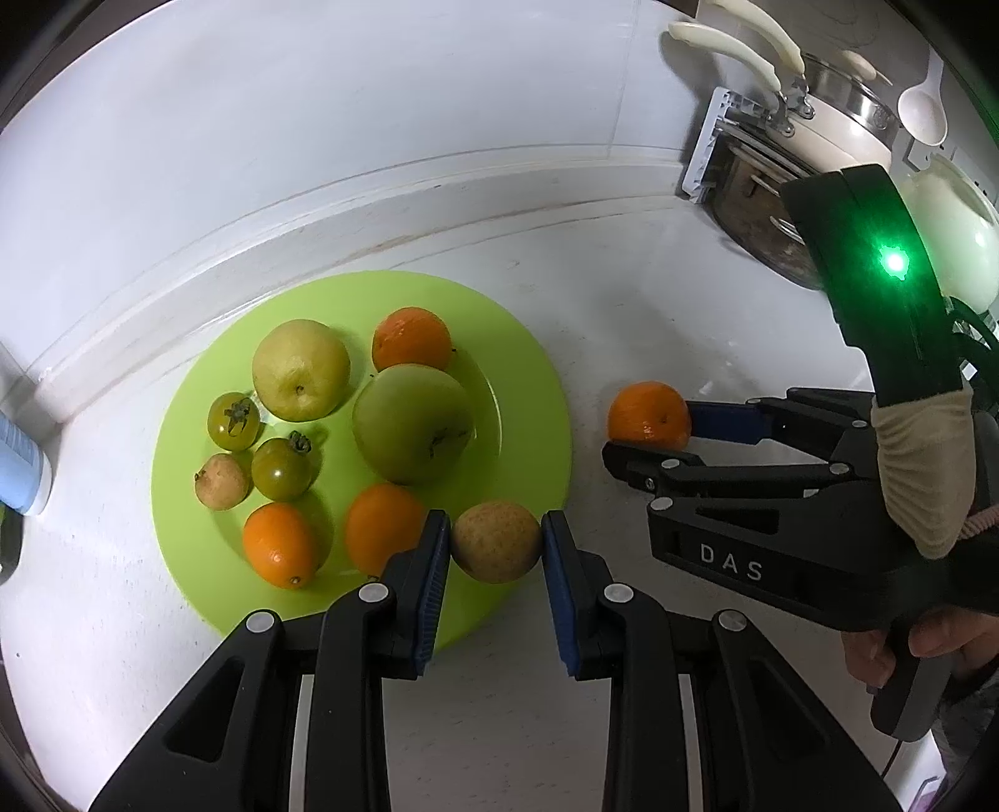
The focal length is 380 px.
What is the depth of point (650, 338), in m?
0.237
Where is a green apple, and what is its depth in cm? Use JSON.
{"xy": [414, 424], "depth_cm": 13.9}
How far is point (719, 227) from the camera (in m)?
0.358
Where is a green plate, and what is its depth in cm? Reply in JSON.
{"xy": [518, 458], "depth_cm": 16.9}
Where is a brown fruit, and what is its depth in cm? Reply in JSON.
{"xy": [220, 483], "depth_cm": 13.7}
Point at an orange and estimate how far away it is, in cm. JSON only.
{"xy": [411, 333], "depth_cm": 17.0}
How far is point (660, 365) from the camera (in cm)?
22.5
